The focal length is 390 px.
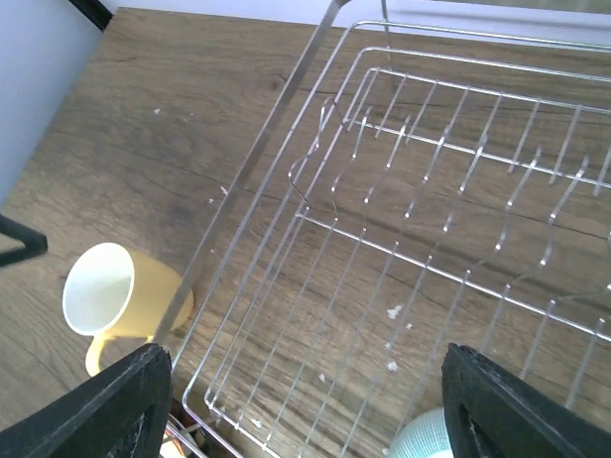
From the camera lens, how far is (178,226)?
455mm

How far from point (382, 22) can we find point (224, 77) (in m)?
0.235

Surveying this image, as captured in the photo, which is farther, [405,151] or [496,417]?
[405,151]

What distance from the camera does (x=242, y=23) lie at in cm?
52.6

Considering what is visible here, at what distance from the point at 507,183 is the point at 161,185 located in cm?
38.8

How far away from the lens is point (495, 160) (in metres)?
0.350

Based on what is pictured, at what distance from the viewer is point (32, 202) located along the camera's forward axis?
0.565 metres

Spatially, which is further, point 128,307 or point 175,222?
point 175,222

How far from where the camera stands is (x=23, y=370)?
47.0 cm

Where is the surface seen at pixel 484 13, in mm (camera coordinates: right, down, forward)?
(168, -203, 362)

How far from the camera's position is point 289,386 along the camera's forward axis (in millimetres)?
352

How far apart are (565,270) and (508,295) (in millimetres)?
47

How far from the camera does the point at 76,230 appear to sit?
1.683ft

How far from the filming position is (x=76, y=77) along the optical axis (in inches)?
26.95

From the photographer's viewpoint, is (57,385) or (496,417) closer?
(496,417)

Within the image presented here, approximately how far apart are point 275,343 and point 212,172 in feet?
0.707

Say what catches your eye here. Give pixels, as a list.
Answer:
- mug [119,299]

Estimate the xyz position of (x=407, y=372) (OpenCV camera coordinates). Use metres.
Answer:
(0.084, 0.119, 0.322)
